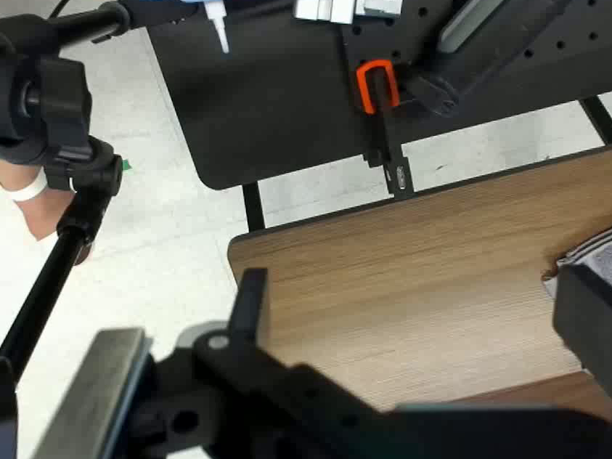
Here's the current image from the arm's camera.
Prompt: dist the wooden table at (412, 278) to pixel (116, 102)? Round it.
Response: 91 centimeters

Prompt: Where along the depth axis is the black perforated bench at (268, 97), counting from the camera? Round it.
Response: 47 centimeters

Prompt: How far away from the viewer does the wooden table at (412, 278) sit? Round it.
Response: 60 centimeters

Prompt: Checking: how far is pixel (120, 205) from my camera right now? Round it.
Response: 135 centimeters

Prompt: Find the distance between the black perforated bench at (268, 97) and pixel (508, 264). Round it.
Response: 33 centimeters

